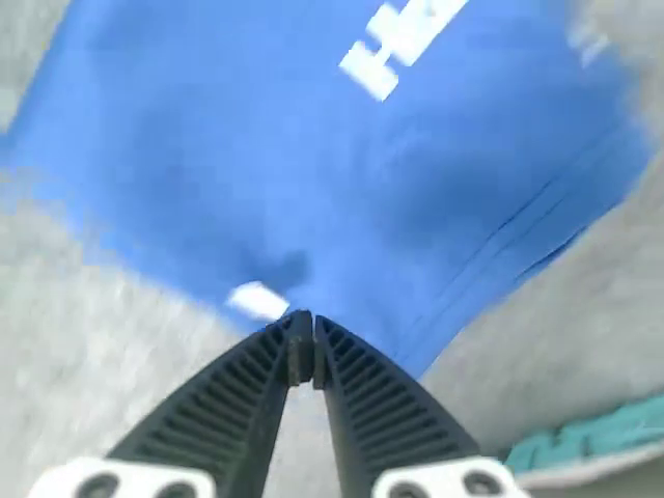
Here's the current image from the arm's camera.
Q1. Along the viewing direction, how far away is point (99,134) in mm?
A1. 174 millimeters.

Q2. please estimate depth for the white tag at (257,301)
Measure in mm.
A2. 199 millimeters.

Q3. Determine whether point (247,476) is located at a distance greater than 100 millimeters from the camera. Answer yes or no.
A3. No.

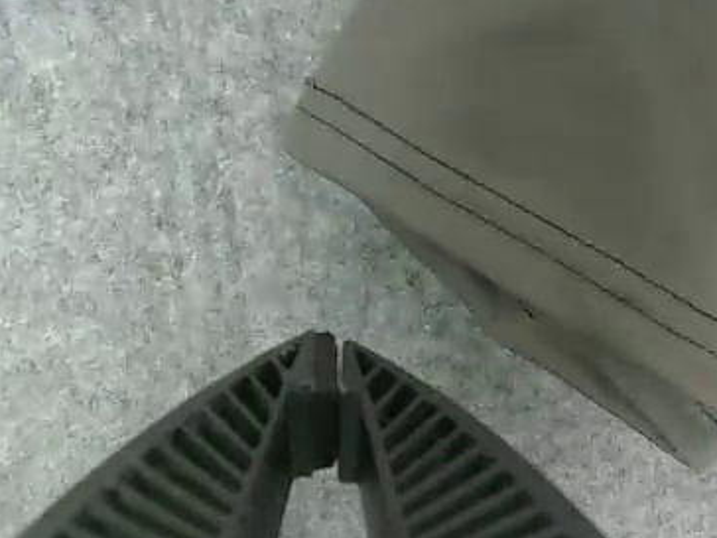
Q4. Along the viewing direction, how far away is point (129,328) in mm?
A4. 258 millimeters.

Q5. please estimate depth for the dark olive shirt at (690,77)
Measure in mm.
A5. 207 millimeters.

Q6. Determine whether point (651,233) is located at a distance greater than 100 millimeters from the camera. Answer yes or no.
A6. Yes.

